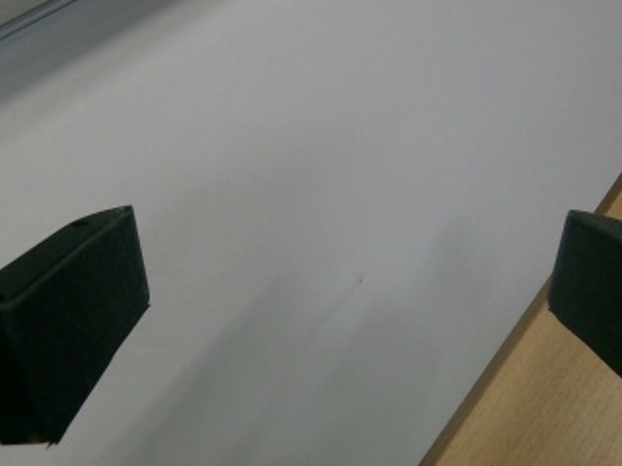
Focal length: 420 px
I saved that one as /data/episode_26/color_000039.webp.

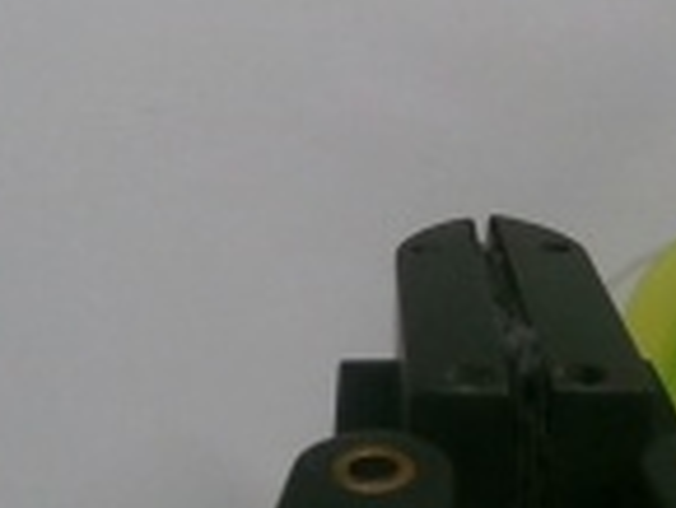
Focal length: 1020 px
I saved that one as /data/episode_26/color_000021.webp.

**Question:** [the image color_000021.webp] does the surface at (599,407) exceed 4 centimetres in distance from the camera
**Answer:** yes

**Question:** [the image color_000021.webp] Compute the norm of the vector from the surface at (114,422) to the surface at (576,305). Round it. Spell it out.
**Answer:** eleven centimetres

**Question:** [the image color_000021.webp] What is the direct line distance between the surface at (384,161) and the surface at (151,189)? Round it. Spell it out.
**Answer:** five centimetres

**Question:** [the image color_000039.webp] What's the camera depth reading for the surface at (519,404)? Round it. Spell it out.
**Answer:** thirteen centimetres

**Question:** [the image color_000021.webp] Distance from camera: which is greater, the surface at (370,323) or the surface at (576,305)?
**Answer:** the surface at (370,323)

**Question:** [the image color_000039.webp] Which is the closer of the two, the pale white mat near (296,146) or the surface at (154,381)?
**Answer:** the surface at (154,381)

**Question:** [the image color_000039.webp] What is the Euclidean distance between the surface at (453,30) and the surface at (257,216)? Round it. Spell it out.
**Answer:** thirteen centimetres

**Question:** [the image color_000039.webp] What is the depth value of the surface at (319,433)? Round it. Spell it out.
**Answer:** eleven centimetres

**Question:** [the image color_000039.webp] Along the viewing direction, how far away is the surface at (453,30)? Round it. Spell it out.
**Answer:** twenty centimetres

